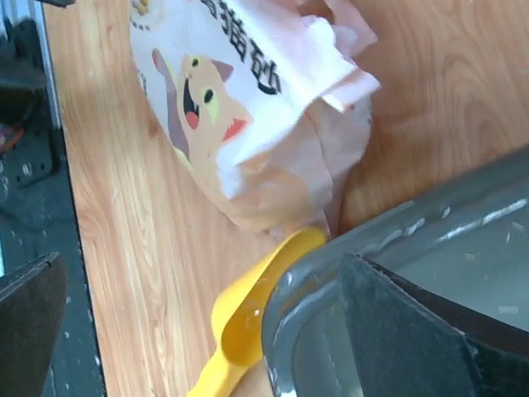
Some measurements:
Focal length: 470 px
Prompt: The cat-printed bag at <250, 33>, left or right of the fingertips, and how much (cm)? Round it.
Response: 3 cm to the right.

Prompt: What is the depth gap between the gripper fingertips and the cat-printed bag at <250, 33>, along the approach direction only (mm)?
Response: 119 mm.

